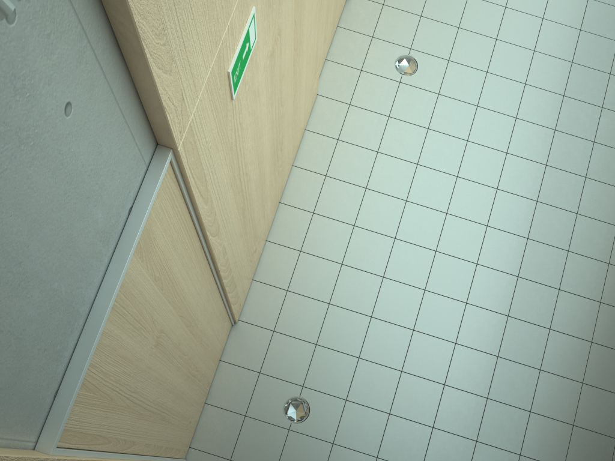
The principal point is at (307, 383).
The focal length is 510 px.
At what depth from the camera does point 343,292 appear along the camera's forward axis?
376 cm

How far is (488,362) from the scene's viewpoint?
3.72m

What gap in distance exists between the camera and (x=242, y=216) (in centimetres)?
284

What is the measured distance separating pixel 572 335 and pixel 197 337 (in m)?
2.74

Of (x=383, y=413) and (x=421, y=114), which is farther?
(x=421, y=114)

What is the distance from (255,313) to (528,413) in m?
2.10

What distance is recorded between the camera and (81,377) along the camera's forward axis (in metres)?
1.55

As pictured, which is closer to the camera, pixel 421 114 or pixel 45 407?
pixel 45 407

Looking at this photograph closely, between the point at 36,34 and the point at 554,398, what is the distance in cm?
364

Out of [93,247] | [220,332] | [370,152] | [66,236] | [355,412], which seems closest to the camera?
[66,236]

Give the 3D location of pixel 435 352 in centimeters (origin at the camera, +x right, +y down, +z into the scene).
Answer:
(93, -22, 372)

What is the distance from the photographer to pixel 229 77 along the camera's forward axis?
6.34 feet

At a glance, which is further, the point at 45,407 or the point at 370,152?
the point at 370,152

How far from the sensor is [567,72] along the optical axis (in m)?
4.15

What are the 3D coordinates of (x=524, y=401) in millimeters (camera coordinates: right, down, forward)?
(1567, 135, 3682)

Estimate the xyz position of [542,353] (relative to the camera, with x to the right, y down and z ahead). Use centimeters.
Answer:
(172, -22, 375)

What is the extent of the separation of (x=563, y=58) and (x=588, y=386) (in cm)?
272

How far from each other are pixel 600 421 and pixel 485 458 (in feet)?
2.94

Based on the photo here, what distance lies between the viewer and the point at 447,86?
161 inches

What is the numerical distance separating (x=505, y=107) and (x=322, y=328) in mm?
2363

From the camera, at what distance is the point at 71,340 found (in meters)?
1.52

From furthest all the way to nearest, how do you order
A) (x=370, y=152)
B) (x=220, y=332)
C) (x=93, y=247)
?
(x=370, y=152) > (x=220, y=332) > (x=93, y=247)

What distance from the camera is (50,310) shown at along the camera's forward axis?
1.36 metres
